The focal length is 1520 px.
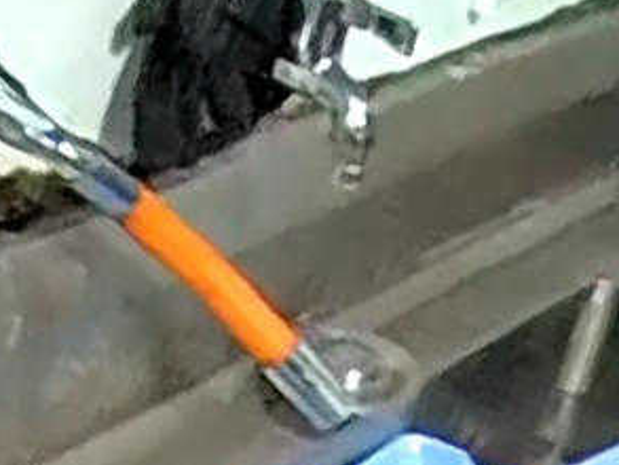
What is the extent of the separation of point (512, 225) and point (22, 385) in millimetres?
445

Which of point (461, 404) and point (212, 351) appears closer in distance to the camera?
point (212, 351)

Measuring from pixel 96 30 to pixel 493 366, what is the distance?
0.400 m

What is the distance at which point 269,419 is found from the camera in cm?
82.0

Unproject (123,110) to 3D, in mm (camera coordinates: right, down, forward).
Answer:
(-89, -59, 730)

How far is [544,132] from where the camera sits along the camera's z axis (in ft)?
3.566

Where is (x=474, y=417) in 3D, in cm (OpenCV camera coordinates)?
(11.5, 12.9, 107.5)

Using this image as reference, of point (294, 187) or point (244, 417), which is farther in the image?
point (294, 187)

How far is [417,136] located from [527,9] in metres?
0.125

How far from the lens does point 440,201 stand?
4.000ft

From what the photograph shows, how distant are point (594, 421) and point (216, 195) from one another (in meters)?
0.311

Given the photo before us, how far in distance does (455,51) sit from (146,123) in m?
0.312

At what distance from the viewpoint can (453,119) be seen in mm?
1058

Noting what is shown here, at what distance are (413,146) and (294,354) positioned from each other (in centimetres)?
41.6

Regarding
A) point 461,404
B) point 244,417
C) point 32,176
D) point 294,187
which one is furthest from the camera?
point 461,404

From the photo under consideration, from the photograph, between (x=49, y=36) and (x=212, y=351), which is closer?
(x=49, y=36)

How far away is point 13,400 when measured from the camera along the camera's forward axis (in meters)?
0.714

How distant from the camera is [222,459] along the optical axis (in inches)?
32.00

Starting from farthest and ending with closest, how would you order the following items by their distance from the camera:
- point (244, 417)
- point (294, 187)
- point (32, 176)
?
point (294, 187) → point (244, 417) → point (32, 176)

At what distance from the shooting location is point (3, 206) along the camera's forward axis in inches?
28.93

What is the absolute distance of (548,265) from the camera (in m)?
1.172

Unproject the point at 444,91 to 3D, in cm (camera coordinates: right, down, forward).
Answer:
(8.8, -9.2, 101.2)

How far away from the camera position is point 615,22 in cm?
112.8
